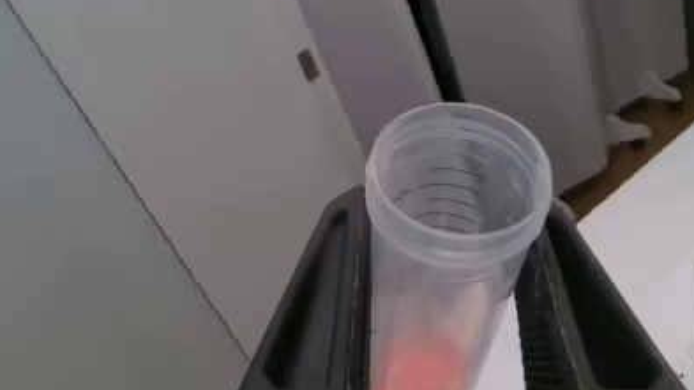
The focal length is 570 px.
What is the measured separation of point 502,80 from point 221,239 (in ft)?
3.13

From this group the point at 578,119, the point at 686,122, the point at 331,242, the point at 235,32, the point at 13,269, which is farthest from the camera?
the point at 686,122

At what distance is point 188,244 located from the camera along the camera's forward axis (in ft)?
3.52

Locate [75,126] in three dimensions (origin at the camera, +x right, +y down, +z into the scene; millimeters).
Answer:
(-444, -112, 974)

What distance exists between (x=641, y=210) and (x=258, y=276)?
718mm

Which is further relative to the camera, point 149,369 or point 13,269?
point 149,369

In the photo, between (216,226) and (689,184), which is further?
(216,226)

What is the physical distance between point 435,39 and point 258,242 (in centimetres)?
81.5

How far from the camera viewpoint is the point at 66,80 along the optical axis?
95.2 cm

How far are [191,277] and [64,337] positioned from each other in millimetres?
237

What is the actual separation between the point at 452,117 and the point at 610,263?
42.8 centimetres

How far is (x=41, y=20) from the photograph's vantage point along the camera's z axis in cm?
90.9

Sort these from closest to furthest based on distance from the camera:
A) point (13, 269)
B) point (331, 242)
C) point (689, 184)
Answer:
1. point (331, 242)
2. point (689, 184)
3. point (13, 269)

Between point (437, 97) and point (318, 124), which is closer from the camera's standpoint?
point (318, 124)

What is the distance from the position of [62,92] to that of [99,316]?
1.277 feet

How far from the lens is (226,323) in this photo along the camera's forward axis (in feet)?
3.81

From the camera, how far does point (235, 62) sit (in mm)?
868

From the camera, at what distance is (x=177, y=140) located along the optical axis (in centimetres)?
96.2

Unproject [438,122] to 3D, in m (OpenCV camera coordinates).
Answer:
(0.018, -0.014, 0.112)

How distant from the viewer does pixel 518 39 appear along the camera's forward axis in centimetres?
157.9

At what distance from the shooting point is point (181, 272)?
110.2 cm

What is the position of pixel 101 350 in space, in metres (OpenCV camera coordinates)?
(-0.441, 0.282, 1.043)

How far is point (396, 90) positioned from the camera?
111.1cm
